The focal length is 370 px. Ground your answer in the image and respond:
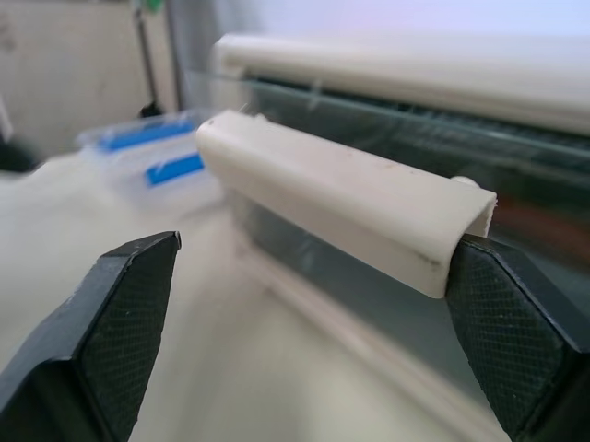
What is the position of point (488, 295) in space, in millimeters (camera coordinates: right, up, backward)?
(41, -15, -74)

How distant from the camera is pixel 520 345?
0.07m

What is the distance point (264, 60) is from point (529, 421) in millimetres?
184

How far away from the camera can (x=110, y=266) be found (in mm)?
73

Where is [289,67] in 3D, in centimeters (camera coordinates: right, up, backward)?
(0.0, 7.6, -18.0)

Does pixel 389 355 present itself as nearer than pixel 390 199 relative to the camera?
No

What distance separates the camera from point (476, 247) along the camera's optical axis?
7.8 cm

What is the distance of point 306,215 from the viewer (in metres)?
0.12

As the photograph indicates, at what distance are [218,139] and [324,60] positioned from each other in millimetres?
62

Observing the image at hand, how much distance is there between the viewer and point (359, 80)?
15.1cm

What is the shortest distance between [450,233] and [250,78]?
0.16 metres

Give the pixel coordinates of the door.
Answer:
(370, 304)

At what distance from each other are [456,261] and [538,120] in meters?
0.07

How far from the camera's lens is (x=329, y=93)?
0.560ft

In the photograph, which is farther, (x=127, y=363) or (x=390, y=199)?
(x=390, y=199)

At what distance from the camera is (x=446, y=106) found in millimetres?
137

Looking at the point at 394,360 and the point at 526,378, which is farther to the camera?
the point at 394,360

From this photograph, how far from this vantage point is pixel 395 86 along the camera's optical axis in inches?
5.48
